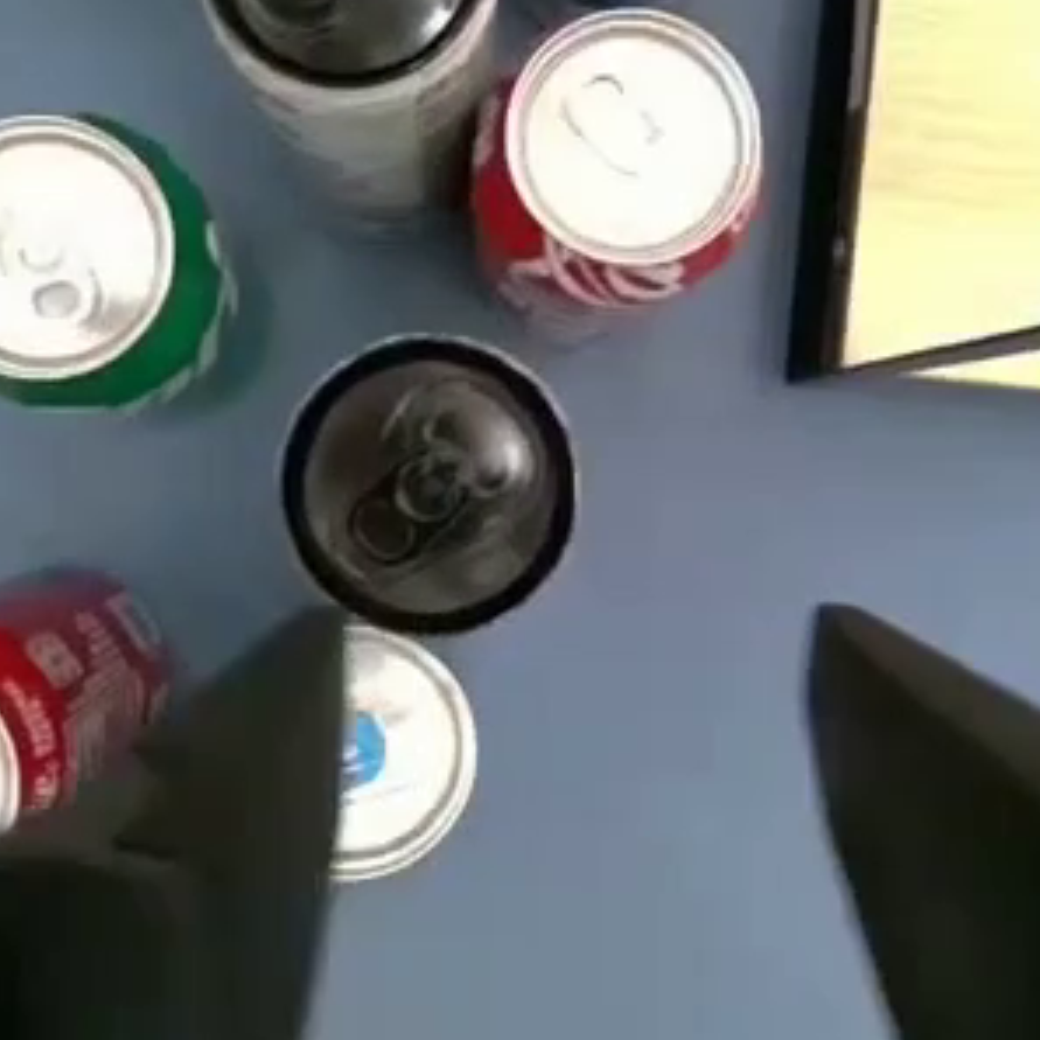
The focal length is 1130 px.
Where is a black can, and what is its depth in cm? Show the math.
Pixel: (425, 484)
Edges: (427, 337), (427, 635)
Size in the image = 635 − 337 = 298 px
Physical size ≈ 5.3 cm
Distance = focal length × physical size / size in the image = 1130 × 5.3 / 298 = 20.1 cm
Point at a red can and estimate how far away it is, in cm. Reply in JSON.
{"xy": [618, 152], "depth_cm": 23.7}
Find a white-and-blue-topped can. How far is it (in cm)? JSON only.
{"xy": [393, 747], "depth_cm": 21.3}
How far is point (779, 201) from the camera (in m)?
0.364
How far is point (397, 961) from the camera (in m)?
0.355
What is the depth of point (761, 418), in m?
0.364
